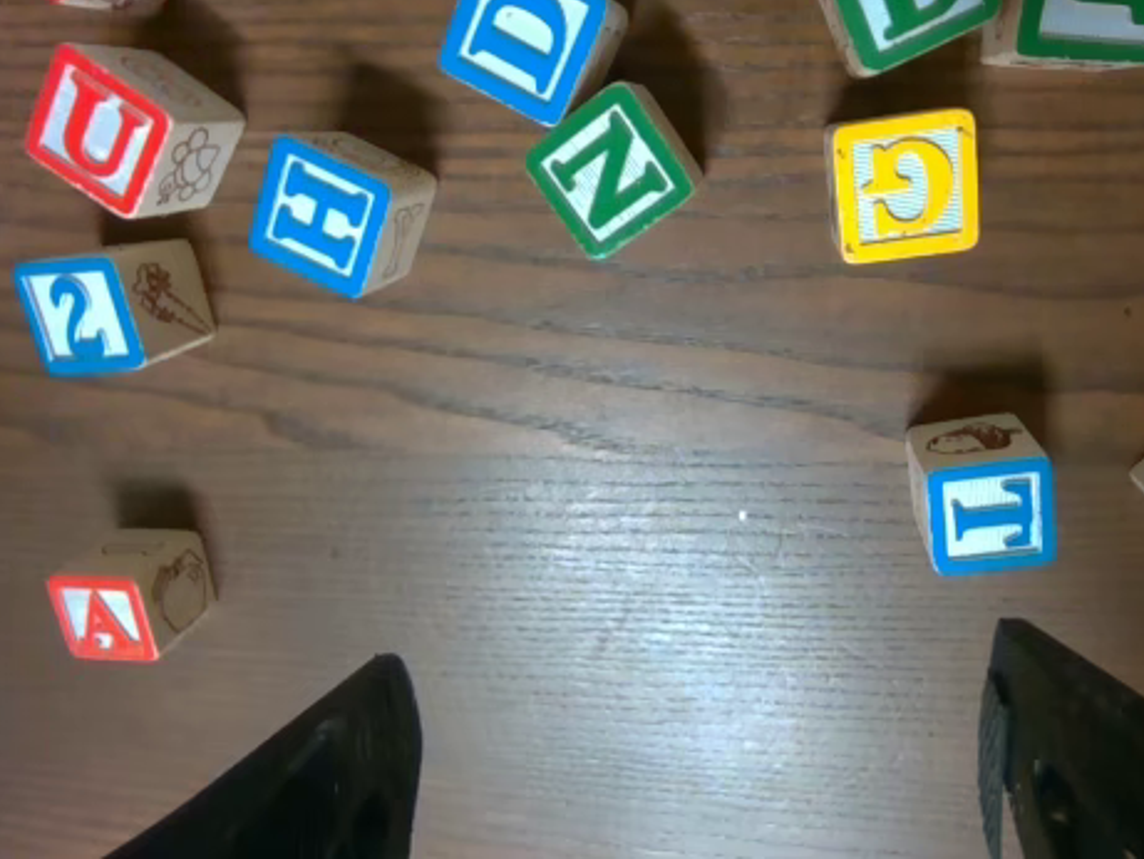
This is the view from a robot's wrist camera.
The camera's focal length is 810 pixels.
Measured against the blue block @ x=323, y=199, does the yellow block @ x=902, y=165 sit left or right in the frame? -> right
Does the yellow block @ x=902, y=165 have a width above 17 millimetres? Return a boolean. -> true
Would the blue block @ x=323, y=199 be too wide to fit between fingers spread 12 millimetres apart? Return a boolean. -> true
